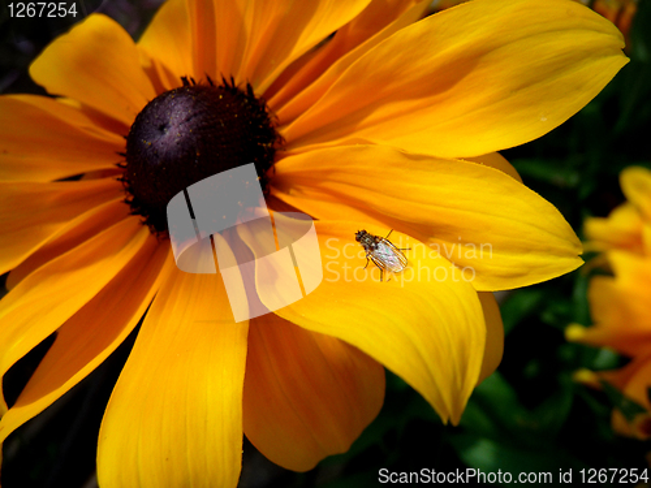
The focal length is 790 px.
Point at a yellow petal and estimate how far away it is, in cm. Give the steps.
Pixel: (436, 208)
Edge pixels: (280, 162), (580, 253)
Size in the image = sqrt((580 - 280)^2 + (253 - 162)^2) = 313 px
Actual size: about 3.5 cm
Distance = focal length * actual size / size in the image = 790 * 3.5 / 313 = 8.8 cm
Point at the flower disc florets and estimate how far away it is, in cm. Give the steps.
Pixel: (193, 143)
Edge pixels: (124, 184), (263, 100)
Size in the image = sqrt((263 - 124)^2 + (184 - 100)^2) = 162 px
Actual size: about 2.1 cm
Distance = focal length * actual size / size in the image = 790 * 2.1 / 162 = 10.2 cm
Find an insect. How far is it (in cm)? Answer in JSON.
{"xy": [382, 253], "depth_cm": 8.8}
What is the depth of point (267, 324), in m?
0.10
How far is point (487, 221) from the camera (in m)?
0.09
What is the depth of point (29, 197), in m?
0.11
